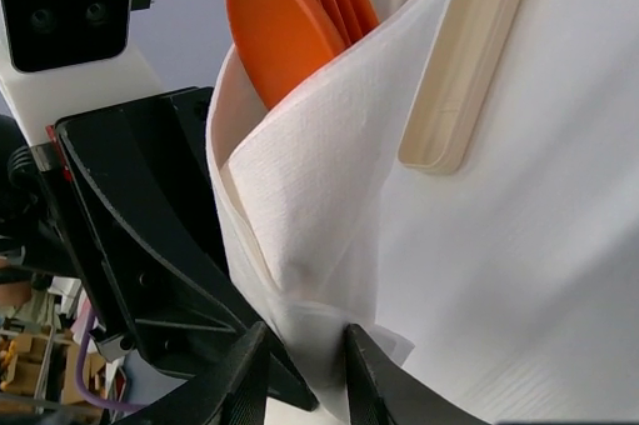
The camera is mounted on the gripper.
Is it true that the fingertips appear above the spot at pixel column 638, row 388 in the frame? Yep.
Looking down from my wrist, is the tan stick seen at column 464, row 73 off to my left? Nope
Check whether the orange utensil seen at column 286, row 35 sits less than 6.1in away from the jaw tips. Yep
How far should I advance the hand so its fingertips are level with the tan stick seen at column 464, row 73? 22.5cm more.
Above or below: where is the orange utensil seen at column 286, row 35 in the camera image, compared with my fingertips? The orange utensil seen at column 286, row 35 appears above the fingertips in the camera image.
